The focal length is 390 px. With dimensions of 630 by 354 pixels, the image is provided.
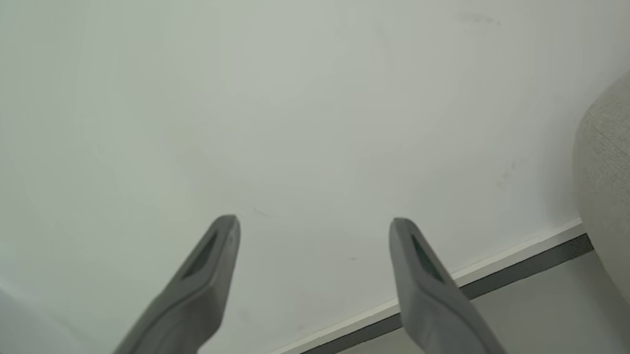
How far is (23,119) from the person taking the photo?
0.62 meters

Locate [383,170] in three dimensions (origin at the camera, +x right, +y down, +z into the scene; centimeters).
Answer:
(10.6, -0.9, 59.7)

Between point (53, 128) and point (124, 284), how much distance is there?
13.50 inches

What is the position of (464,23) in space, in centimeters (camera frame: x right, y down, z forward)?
(18.8, -19.3, 48.9)

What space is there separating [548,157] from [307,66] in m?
0.38

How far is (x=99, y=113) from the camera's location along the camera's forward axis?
601 mm

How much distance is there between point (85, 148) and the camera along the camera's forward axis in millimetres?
634

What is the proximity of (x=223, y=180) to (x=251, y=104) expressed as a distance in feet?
0.47

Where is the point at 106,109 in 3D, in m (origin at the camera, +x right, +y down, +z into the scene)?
(-0.324, -0.105, 0.596)

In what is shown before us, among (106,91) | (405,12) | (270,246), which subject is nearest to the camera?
(405,12)

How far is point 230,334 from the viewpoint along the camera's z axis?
81.7 cm

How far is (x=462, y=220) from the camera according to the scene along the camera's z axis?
62.8 centimetres

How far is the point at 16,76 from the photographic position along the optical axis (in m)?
0.59

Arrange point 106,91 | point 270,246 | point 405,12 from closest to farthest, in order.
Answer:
point 405,12, point 106,91, point 270,246

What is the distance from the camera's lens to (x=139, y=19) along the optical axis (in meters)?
0.53

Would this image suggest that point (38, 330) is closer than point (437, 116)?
No

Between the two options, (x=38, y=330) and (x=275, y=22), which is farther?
(x=38, y=330)

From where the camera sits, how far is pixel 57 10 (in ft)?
1.75

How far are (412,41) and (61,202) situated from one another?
2.166ft

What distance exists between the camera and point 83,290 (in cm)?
80.0

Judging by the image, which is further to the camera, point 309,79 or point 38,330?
point 38,330

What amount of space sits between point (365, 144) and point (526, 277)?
38.7 centimetres

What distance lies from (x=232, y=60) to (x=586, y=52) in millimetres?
469
